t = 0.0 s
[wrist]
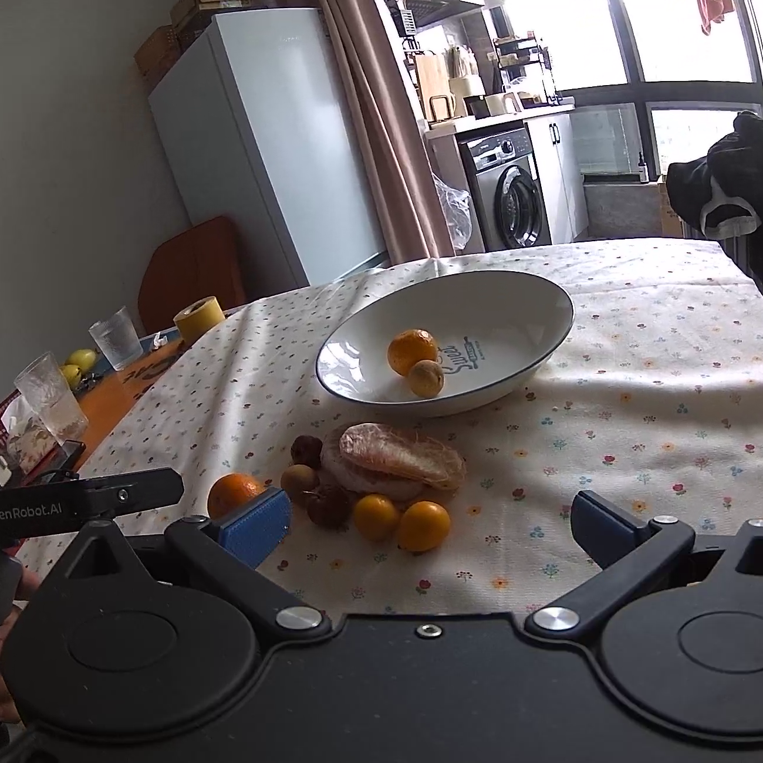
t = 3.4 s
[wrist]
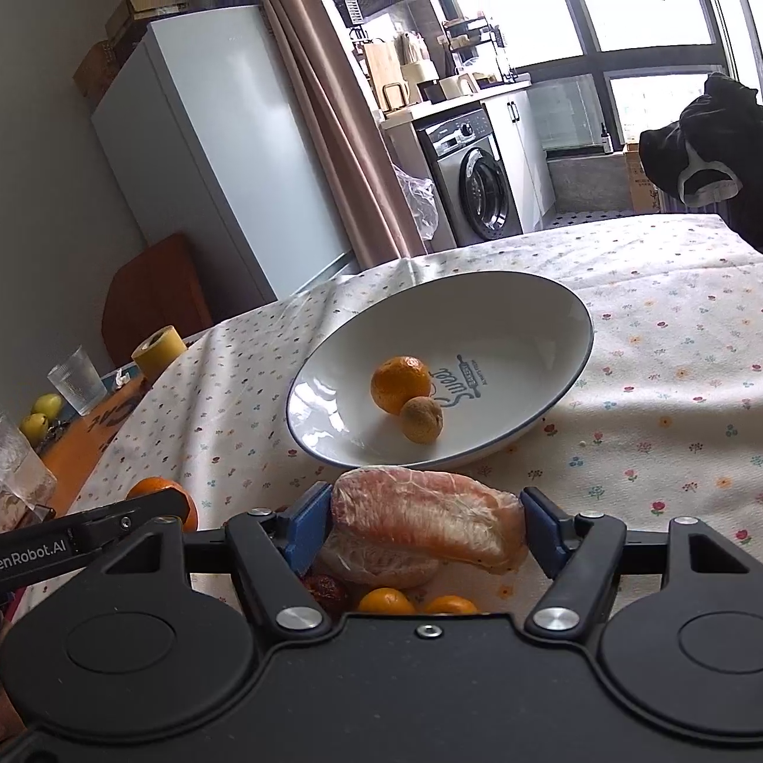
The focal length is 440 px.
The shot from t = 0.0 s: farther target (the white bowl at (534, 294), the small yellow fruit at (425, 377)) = The white bowl.
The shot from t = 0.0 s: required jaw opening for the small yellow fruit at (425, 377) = 2.7 centimeters.
